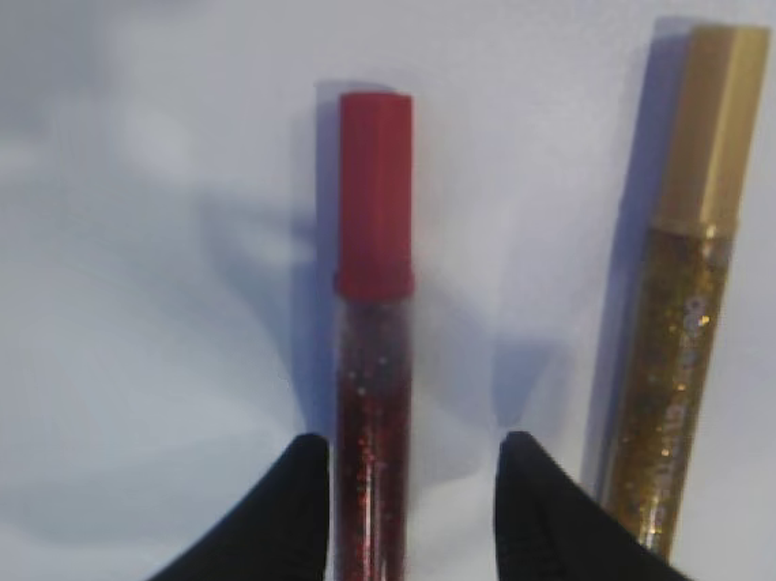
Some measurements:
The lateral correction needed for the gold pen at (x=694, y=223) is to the right.
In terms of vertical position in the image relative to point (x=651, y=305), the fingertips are further down.
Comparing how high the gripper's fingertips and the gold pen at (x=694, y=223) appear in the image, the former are lower.
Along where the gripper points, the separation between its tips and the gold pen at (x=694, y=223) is 0.2 in.
